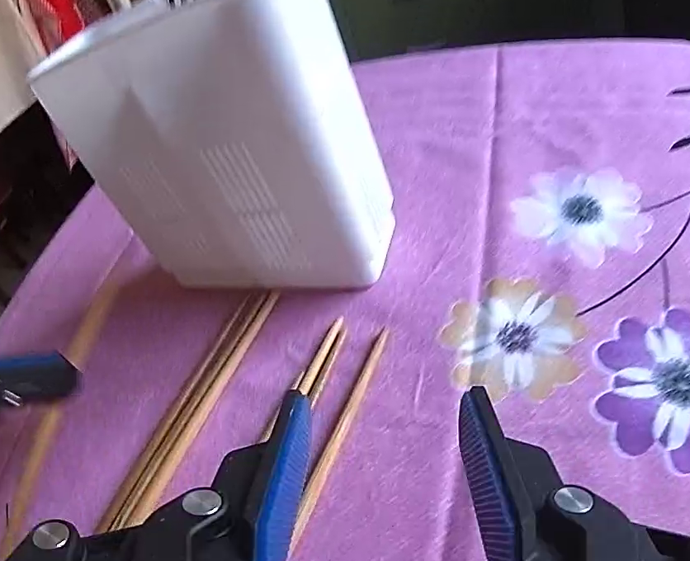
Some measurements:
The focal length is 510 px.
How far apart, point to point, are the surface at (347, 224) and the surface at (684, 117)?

The 3D distance between the surface at (347, 224) and the surface at (684, 117) comes to 234 mm.

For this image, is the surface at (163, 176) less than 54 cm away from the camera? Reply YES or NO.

YES

